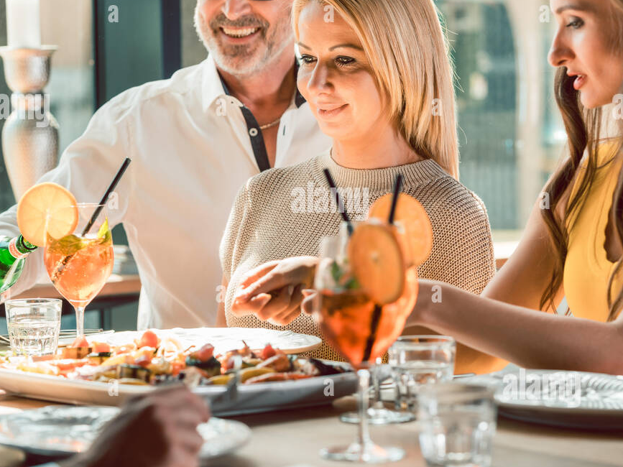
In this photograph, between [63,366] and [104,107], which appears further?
[104,107]

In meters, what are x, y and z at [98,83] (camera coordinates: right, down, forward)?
(-0.88, -0.62, 4.23)

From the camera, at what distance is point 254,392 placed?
4.16ft

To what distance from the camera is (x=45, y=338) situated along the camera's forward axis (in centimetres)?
176

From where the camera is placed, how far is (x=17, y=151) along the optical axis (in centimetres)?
346

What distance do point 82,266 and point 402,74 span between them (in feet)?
2.94

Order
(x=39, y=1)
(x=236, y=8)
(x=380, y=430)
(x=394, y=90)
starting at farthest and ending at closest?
(x=39, y=1), (x=236, y=8), (x=394, y=90), (x=380, y=430)

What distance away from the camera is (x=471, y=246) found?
7.23 feet

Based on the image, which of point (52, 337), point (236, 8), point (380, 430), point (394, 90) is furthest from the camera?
point (236, 8)

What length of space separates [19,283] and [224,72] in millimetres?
906

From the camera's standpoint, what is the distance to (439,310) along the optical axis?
1.57m

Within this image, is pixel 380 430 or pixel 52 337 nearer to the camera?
pixel 380 430

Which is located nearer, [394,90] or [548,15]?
[394,90]

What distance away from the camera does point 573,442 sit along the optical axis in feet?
3.66

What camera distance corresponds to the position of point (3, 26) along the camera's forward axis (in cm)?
409

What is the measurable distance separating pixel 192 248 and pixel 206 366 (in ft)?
5.32

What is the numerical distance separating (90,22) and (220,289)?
6.03ft

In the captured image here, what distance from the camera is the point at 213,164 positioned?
3012mm

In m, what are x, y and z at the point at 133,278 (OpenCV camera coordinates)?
(-0.64, 0.16, 3.68)

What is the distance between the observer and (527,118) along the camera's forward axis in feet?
16.4

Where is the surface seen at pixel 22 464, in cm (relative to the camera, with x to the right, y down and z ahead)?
(-31, 25, 109)

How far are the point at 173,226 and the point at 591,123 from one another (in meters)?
1.34

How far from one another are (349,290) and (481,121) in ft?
13.1
